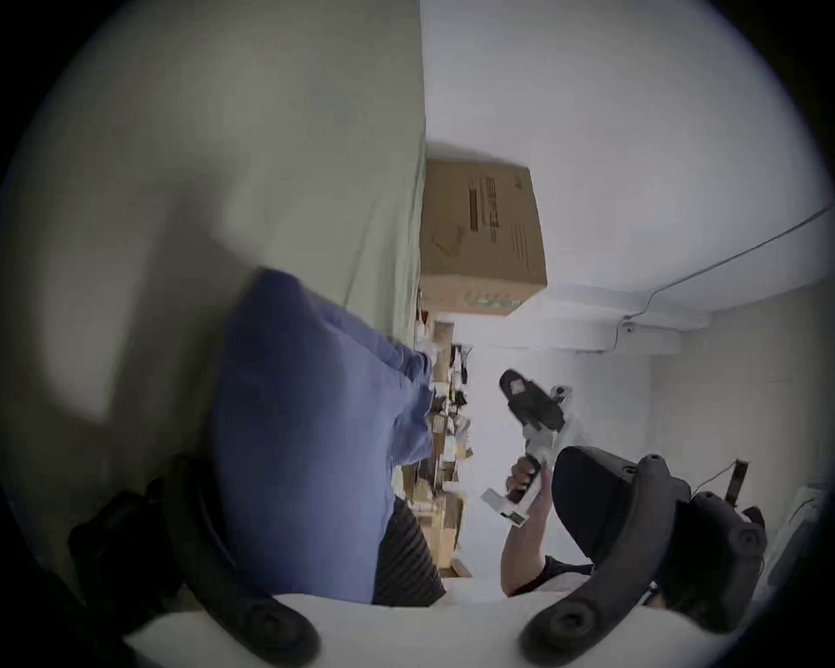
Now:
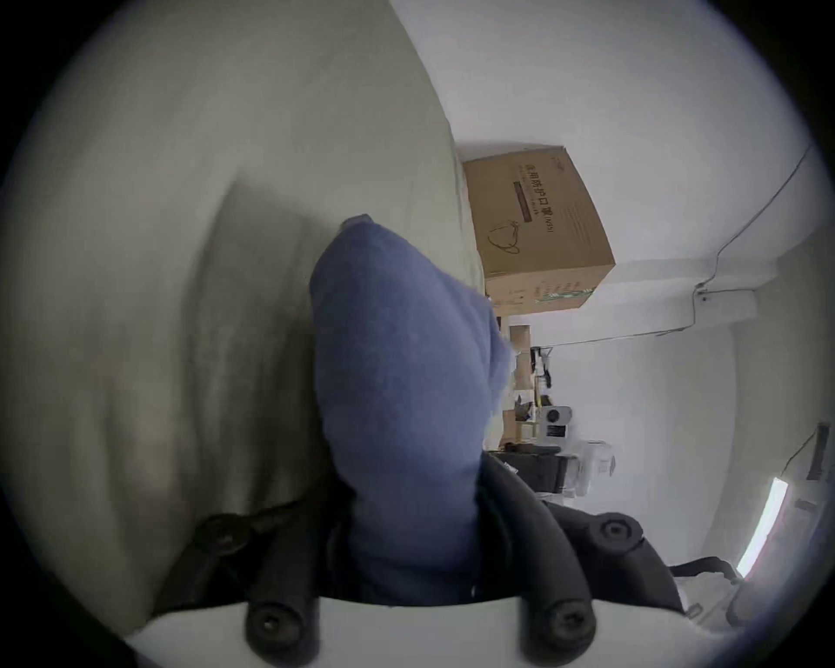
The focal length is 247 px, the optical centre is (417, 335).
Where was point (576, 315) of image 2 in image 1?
[501, 322]
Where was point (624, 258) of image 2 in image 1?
[557, 282]
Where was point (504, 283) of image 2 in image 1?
[437, 282]
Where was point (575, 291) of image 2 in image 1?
[504, 301]
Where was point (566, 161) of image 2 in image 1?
[526, 182]
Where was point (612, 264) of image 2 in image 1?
[544, 284]
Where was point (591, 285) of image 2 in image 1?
[520, 299]
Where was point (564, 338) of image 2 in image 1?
[486, 340]
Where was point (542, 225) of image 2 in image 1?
[486, 235]
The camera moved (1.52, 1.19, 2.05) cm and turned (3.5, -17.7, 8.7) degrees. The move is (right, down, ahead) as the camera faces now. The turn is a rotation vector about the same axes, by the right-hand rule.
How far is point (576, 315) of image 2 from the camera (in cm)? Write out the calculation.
Match in image 1: (501, 322)
Lens distortion: too large to triangulate
Estimated depth: about 271.3 cm
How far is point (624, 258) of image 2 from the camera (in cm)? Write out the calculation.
Match in image 1: (557, 282)
Lens distortion: too large to triangulate
Estimated depth: about 161.2 cm
